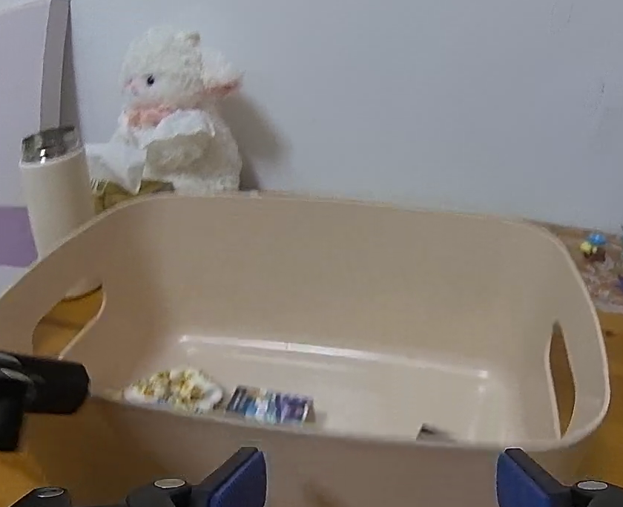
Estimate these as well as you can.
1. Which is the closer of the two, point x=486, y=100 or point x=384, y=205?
point x=384, y=205
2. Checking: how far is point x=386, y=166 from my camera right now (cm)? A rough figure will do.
67
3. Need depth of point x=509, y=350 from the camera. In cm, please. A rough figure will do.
35
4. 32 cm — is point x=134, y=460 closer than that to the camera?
Yes
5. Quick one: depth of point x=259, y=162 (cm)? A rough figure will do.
72
